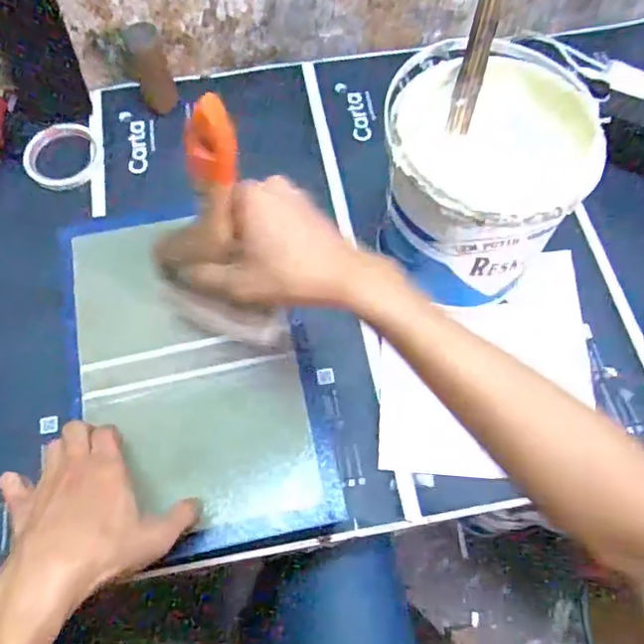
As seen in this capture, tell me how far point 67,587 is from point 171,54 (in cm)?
66.0

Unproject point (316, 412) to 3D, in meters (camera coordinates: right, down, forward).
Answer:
(-0.006, 0.093, 0.590)

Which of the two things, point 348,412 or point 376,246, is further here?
point 376,246

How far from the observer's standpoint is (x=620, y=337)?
0.629 m

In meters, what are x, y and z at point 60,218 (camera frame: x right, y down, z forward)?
(-0.319, -0.127, 0.703)

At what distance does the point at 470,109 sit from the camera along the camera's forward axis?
1.787 ft

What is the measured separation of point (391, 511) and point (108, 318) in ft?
1.044

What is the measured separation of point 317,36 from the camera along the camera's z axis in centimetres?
77.6

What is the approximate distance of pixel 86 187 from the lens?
714 millimetres

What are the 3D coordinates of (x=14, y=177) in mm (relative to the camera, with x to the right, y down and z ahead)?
(-380, -179, 713)

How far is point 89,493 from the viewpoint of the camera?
0.381 metres

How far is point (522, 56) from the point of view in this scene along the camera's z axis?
0.548 metres

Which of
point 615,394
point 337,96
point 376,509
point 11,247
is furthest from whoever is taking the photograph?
point 337,96

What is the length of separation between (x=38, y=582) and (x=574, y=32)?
91.0 cm

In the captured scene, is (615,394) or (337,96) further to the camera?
(337,96)

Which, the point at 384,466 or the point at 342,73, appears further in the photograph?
the point at 342,73

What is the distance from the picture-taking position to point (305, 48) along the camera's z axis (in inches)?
31.04

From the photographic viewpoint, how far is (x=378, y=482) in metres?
0.555

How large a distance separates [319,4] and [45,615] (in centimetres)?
72.1

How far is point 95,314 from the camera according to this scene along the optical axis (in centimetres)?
52.8

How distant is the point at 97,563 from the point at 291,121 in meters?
0.646

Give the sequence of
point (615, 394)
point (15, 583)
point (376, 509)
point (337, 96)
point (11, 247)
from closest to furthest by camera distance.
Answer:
point (15, 583)
point (376, 509)
point (615, 394)
point (11, 247)
point (337, 96)

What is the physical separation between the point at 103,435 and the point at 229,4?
1.857 feet
